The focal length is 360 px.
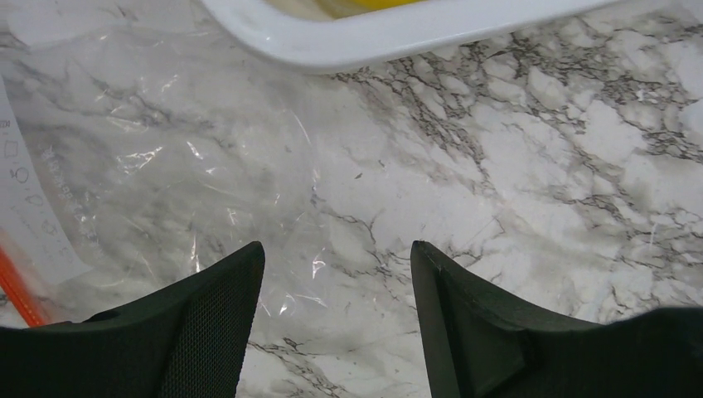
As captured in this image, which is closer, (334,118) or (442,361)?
(442,361)

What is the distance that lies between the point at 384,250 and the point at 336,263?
0.04 meters

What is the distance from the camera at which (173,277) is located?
26.4 centimetres

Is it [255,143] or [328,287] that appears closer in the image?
[255,143]

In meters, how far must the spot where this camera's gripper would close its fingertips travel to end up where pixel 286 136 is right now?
0.14

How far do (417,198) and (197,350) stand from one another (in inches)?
8.53

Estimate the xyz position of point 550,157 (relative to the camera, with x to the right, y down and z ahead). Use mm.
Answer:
(158, -38, 289)

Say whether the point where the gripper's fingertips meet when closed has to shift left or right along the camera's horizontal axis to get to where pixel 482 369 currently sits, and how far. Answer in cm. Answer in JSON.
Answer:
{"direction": "right", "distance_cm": 3.3}

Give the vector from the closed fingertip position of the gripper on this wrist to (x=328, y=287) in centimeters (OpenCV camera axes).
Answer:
(-1.3, 4.7, 13.1)

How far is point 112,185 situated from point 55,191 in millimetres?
37

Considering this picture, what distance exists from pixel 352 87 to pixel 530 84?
0.459 ft

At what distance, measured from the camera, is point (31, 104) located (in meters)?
0.24

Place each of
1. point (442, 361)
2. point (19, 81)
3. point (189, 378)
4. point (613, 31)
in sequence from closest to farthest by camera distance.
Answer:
1. point (189, 378)
2. point (442, 361)
3. point (19, 81)
4. point (613, 31)

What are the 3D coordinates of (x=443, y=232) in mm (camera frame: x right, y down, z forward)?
(71, 23, 286)

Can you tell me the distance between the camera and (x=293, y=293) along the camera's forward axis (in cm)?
27.7

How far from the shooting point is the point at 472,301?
0.08 meters

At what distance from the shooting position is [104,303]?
0.26 meters

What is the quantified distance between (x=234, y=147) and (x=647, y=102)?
1.095 ft

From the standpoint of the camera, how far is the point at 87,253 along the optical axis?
255 millimetres

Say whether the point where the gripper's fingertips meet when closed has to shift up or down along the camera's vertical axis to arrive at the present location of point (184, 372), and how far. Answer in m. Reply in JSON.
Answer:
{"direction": "down", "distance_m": 0.019}

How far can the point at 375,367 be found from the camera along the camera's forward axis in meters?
0.29

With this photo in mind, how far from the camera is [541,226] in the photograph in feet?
0.97

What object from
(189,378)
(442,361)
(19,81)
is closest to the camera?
(189,378)

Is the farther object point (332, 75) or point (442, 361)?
point (332, 75)

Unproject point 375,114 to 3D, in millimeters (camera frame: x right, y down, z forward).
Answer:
(16, -67, 267)

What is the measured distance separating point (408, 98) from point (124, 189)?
0.21m

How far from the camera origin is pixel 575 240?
30.1 centimetres
